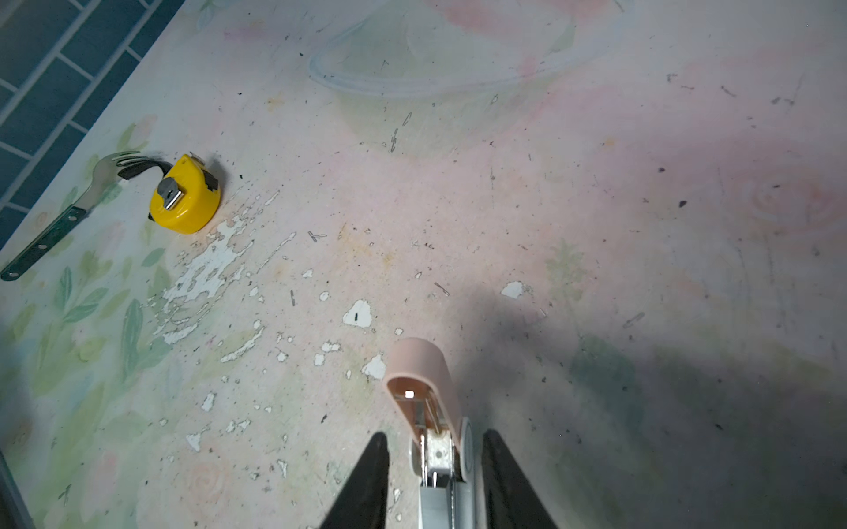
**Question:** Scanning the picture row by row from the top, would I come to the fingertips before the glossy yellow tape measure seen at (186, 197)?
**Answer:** no

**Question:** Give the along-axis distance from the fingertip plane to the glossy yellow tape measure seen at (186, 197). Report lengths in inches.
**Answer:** 7.7

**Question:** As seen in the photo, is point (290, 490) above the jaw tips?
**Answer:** no

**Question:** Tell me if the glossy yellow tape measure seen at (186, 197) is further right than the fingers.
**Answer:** no

